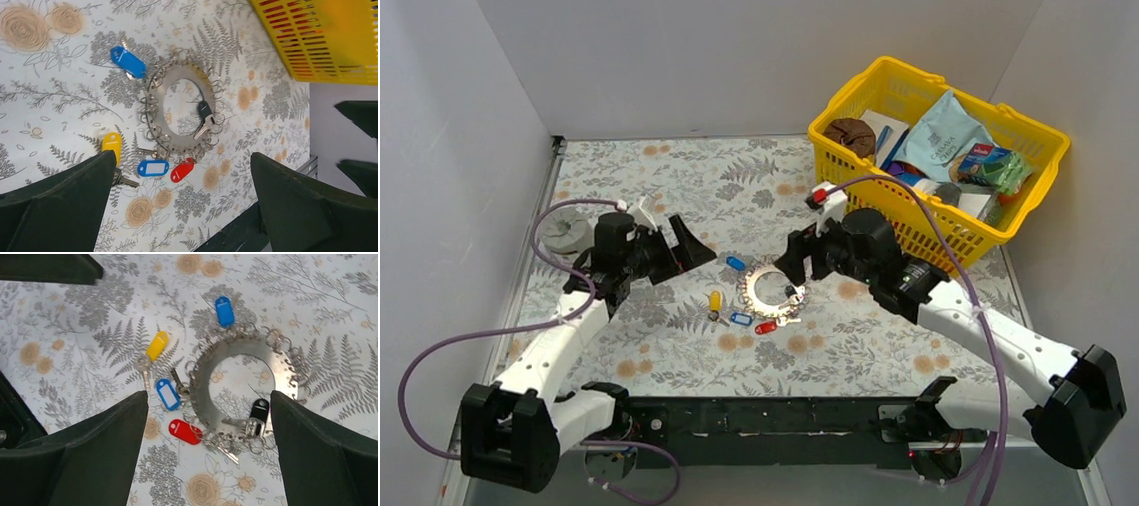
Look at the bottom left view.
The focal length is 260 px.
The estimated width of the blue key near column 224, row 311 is 0.023 metres.
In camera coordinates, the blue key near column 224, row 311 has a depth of 0.370 metres.
